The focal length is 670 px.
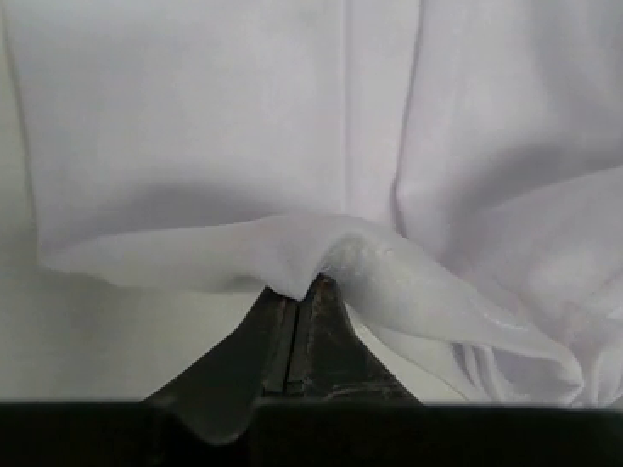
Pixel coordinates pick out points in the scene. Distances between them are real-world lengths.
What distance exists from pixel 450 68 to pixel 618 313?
10.5 centimetres

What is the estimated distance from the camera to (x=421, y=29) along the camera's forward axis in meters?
0.230

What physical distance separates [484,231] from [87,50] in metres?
0.148

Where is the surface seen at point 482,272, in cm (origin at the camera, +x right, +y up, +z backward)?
(5.8, -1.3, -22.4)

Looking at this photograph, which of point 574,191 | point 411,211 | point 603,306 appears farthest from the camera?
point 411,211

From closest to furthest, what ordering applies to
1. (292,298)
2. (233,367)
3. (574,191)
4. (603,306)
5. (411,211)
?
(233,367), (292,298), (603,306), (574,191), (411,211)

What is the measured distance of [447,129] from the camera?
25.0cm

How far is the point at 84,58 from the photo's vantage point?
192 millimetres

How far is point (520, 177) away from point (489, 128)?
0.093 ft

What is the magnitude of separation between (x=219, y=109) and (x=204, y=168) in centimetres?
2.0

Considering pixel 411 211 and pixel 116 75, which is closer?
pixel 116 75

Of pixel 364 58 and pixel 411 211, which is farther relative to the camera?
pixel 411 211

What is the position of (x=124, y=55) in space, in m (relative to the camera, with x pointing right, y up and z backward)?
(-0.055, 0.053, -0.196)

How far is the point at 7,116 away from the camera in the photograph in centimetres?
19.1

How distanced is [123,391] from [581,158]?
208 millimetres

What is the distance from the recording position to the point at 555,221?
21.2cm

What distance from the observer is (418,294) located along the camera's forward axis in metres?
0.158

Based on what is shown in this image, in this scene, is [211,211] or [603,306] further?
[211,211]

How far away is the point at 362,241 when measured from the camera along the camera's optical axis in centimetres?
14.8

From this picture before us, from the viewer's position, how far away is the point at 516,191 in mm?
274

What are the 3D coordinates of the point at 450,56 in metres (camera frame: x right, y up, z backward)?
(0.051, 0.064, -0.238)

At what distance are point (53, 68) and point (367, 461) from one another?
18.4 cm

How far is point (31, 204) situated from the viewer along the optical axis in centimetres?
20.3
